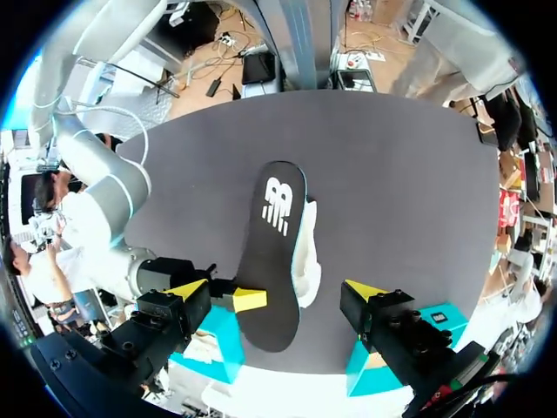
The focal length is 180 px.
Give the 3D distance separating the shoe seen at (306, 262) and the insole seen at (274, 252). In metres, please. Around 0.188 m.
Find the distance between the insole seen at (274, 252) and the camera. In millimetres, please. Around 199 mm.
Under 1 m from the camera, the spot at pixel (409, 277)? Yes.
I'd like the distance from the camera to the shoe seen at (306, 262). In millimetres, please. Around 366 mm.
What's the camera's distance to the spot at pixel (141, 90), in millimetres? Around 1247 mm.
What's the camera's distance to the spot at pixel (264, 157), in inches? Around 18.3 in.
